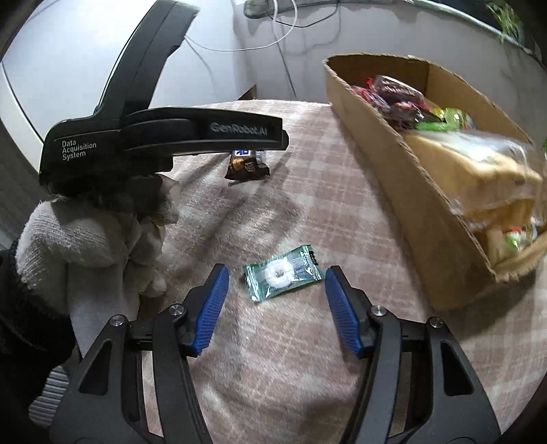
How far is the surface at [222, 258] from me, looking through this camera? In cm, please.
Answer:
Somewhere near 14.2 cm.
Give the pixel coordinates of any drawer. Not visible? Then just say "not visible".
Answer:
not visible
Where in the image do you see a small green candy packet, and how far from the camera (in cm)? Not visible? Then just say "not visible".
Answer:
[282, 272], 12.5 cm
